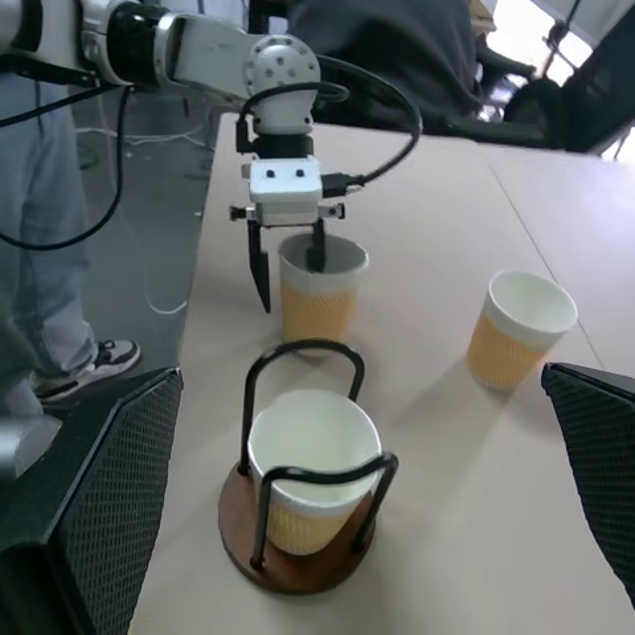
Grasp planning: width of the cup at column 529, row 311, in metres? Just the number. 0.061
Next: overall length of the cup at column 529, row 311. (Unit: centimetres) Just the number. 10.5
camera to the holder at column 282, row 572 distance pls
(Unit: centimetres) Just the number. 31.8
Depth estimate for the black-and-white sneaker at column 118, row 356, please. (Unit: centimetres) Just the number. 127.5
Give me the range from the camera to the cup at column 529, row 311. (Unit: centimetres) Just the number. 46.0
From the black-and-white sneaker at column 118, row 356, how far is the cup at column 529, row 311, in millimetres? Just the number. 1053
